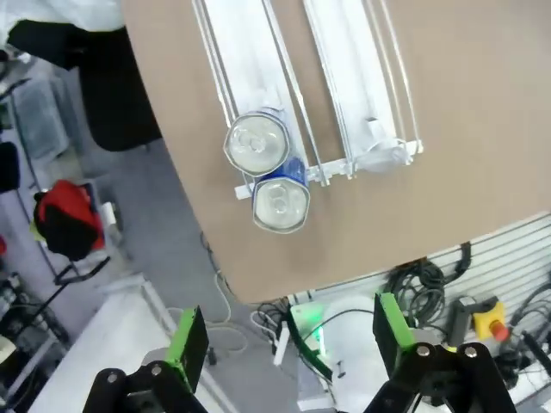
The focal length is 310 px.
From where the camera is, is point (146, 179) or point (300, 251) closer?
point (300, 251)

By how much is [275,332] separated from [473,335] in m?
1.161

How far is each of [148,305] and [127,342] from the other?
29.1 centimetres

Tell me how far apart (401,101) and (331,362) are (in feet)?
1.507

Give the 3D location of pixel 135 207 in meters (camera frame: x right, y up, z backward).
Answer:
(-0.709, 0.071, -1.399)

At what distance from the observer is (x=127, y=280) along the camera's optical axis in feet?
5.107

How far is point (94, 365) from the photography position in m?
1.054

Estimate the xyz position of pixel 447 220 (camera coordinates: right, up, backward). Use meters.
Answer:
(0.241, 0.002, -0.410)

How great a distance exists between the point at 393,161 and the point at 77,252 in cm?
141.2

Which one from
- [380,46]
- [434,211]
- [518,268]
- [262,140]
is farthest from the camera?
[518,268]

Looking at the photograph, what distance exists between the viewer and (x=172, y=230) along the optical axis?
1.437 metres

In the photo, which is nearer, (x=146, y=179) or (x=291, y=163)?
(x=291, y=163)

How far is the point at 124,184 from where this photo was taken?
135.3 centimetres

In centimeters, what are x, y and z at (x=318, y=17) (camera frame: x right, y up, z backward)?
(4.3, 24.0, -31.0)

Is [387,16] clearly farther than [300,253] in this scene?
No

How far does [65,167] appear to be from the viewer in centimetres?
131.9

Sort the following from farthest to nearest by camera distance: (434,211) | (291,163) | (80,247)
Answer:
1. (80,247)
2. (434,211)
3. (291,163)

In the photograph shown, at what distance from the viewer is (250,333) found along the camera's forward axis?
5.511ft

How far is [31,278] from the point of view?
1.635 m

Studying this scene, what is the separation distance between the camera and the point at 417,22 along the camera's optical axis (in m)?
0.307

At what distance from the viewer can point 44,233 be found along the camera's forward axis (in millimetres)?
1180

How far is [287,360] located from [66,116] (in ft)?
5.924

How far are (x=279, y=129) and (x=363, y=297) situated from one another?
471 millimetres
